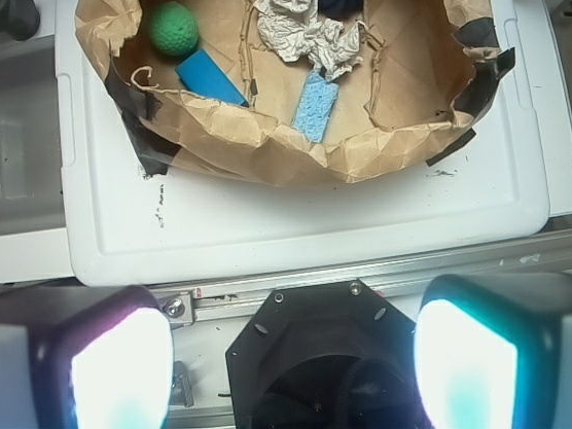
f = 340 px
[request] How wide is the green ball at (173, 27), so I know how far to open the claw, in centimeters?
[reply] ~4 centimeters
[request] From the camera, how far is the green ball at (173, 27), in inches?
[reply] ~10 inches
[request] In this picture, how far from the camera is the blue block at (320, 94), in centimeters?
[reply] ~27 centimeters
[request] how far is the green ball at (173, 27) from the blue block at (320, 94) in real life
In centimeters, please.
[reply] ~13 centimeters
